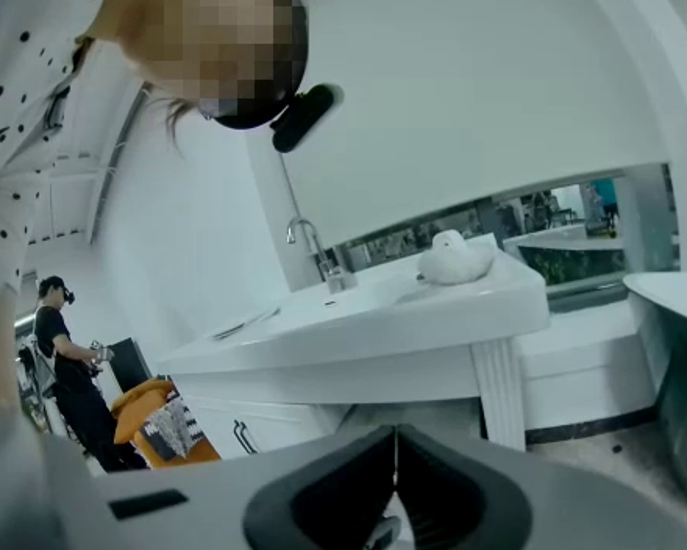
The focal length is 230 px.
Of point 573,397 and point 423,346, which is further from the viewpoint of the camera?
point 573,397

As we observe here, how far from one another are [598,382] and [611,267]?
1.031 metres

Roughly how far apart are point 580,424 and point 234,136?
1836 millimetres

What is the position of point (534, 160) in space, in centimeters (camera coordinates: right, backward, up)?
(62.5, -61.0, 42.3)

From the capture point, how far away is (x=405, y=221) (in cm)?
88.9

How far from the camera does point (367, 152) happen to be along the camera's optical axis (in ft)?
2.949

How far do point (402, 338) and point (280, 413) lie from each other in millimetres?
347

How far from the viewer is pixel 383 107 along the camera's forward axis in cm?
83.0

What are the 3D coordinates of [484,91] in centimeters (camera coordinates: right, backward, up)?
(45.6, -64.2, 67.6)

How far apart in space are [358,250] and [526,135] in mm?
1038

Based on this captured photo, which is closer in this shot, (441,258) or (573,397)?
(441,258)

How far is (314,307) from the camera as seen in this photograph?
80.6 cm

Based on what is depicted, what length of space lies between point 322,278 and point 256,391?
0.753 metres

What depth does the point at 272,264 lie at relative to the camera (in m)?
1.004

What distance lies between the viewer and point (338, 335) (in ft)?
0.863

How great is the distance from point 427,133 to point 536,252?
1142mm

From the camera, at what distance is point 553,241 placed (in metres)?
1.155

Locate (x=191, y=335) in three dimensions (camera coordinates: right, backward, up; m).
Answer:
(-1.094, -1.568, -0.392)

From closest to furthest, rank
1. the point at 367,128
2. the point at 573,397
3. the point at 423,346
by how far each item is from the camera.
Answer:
1. the point at 423,346
2. the point at 573,397
3. the point at 367,128

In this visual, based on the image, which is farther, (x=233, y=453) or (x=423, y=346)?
(x=233, y=453)

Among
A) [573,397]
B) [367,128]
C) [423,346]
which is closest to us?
[423,346]

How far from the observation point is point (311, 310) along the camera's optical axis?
31.14 inches

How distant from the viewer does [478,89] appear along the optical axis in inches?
25.60
